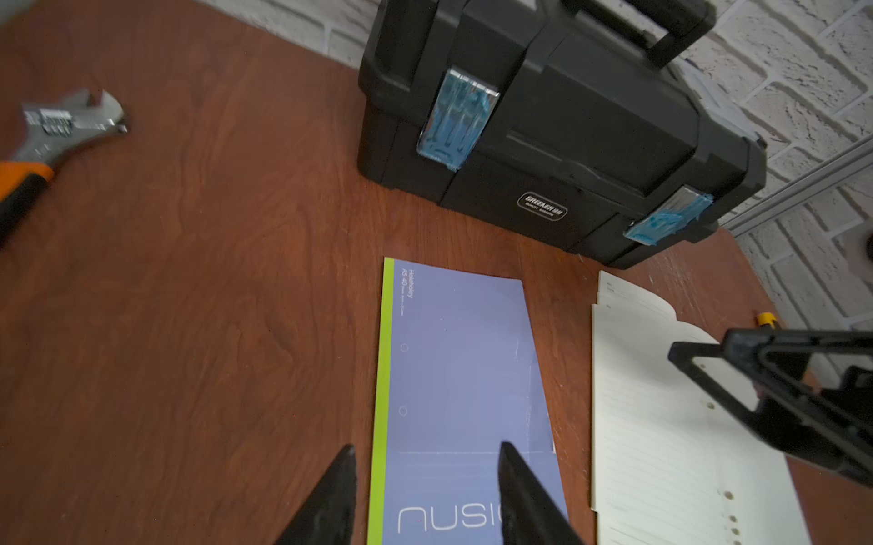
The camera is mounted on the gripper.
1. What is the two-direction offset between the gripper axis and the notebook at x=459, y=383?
The gripper should go 2.5 cm to the right and 10.8 cm down.
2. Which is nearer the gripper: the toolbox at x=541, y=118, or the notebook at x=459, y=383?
Closer one's the notebook.
